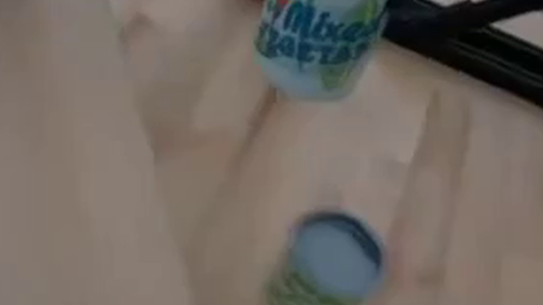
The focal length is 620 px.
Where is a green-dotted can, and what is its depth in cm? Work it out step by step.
Position in the image: (328, 275)
Opposite edges: (287, 254), (369, 295)
Size in the image = sqrt((369 - 287)^2 + (295 - 254)^2) = 92 px
True size: about 5.6 cm
Depth = focal length * true size / size in the image = 620 * 5.6 / 92 = 37.7 cm
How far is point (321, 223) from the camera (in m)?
0.41
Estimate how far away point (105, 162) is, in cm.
26.9
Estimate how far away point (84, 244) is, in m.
0.24
